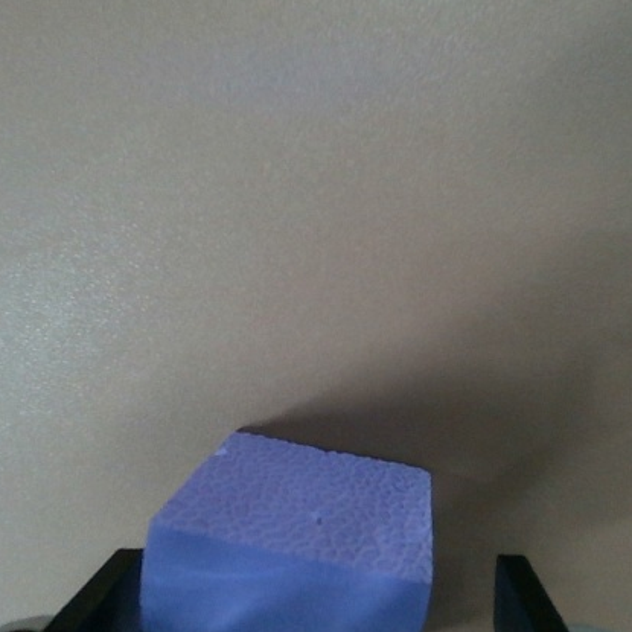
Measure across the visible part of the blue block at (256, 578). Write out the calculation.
Actual size ≈ 6.0 cm
Endpoints: (144, 573), (430, 588)
Apparent size = √((430 − 144)² + (588 − 573)²) = 286 px
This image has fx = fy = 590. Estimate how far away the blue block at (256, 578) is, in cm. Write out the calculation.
Distance from the camera = focal length × actual size ÷ apparent size = 590 × 6.0 ÷ 286 = 12.4 cm
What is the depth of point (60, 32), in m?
0.146
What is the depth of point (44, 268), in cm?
16.3
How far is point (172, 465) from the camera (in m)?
0.177
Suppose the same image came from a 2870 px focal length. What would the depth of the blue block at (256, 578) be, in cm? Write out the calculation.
Distance from the camera = focal length × actual size ÷ apparent size = 2870 × 6.0 ÷ 286 = 60.2 cm
